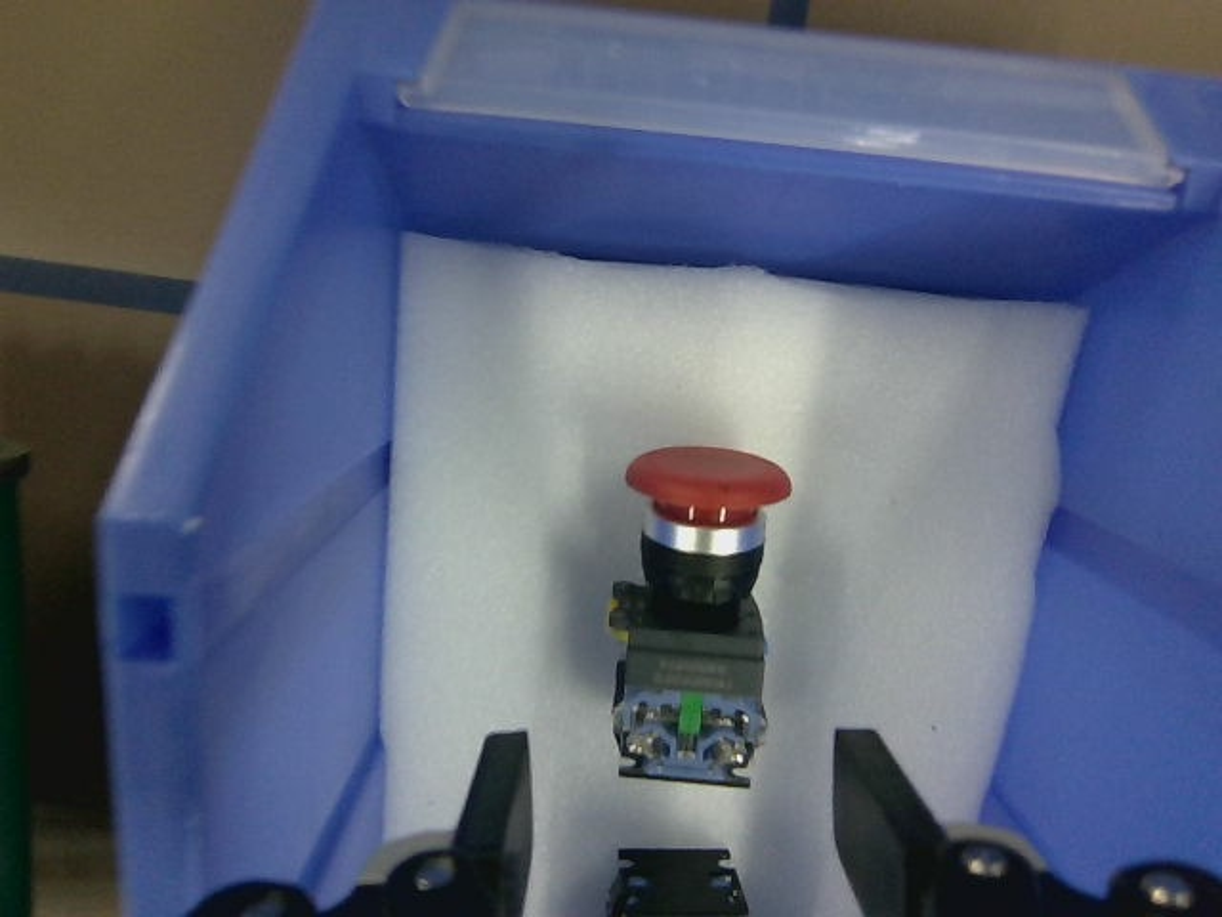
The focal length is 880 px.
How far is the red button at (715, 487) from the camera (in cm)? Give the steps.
Physical size ~ 3.8 cm
Opposite edges: (631, 487), (791, 487)
Size in the image = 791 - 631 = 160 px
Distance from the camera = focal length * physical size / size in the image = 880 * 3.8 / 160 = 20.9 cm
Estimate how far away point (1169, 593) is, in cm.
19.9
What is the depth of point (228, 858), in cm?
15.0
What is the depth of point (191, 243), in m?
0.232
